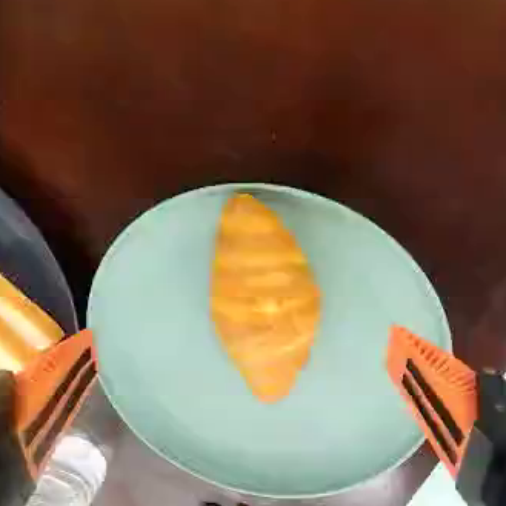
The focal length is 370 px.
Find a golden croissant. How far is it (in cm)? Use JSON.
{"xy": [263, 286], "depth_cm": 20.1}
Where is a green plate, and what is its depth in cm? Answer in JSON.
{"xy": [342, 428], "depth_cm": 27.0}
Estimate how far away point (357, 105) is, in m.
0.202
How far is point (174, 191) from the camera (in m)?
0.242
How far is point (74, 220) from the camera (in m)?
0.265
